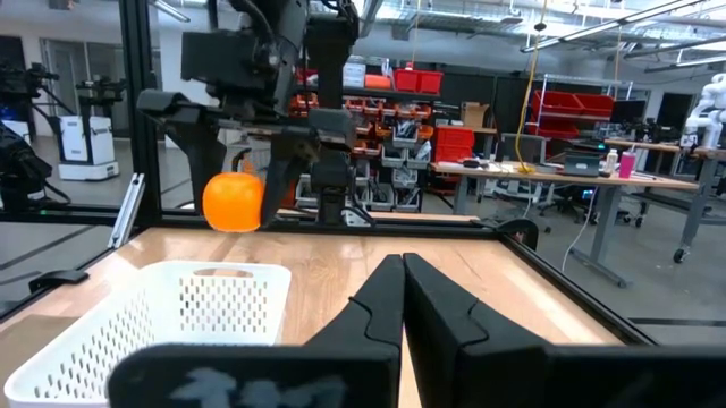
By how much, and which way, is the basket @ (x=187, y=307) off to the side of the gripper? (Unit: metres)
0.199 m to the left

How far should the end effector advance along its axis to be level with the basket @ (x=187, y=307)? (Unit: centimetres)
around 22.9 cm

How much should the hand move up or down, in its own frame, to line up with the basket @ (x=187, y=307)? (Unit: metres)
0.182 m down

